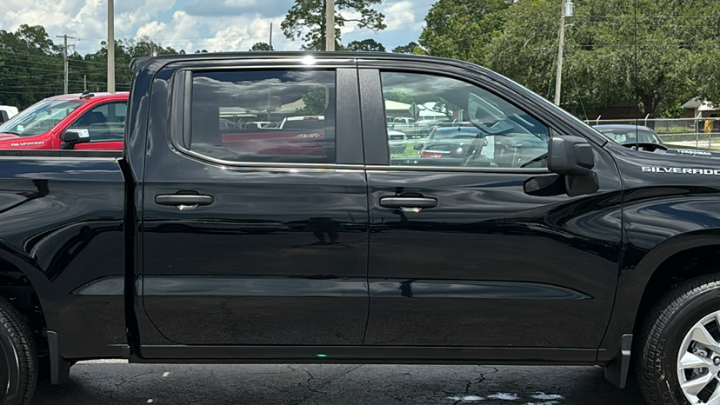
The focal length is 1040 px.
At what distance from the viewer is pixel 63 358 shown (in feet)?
16.4

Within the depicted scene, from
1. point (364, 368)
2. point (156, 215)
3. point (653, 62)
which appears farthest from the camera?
point (653, 62)

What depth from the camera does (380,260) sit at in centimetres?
483

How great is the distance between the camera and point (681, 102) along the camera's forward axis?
66989mm

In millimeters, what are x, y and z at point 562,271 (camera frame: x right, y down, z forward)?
(940, 322, 4903)

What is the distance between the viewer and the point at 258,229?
4797 millimetres

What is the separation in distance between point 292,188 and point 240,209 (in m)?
0.26

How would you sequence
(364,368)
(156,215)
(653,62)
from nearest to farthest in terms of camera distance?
(156,215) → (364,368) → (653,62)

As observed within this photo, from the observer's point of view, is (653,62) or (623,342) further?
(653,62)

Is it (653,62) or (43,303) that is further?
(653,62)

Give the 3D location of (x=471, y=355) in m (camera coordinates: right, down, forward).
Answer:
(0.53, 0.73, 4.98)

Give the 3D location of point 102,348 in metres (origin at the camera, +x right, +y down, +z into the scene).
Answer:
(-1.22, 0.69, 4.89)

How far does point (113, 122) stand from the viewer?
14.6 meters

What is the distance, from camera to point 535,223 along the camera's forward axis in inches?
192

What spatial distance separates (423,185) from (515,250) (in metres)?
0.52

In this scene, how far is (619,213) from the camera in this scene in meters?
4.93

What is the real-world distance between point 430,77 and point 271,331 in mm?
1451

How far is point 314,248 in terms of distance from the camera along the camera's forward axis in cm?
481

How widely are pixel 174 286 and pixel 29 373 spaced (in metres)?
0.81

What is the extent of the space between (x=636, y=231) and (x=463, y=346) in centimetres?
97

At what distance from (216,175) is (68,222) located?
721 mm

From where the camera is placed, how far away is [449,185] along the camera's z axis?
4.86m

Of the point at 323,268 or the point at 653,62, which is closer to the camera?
the point at 323,268
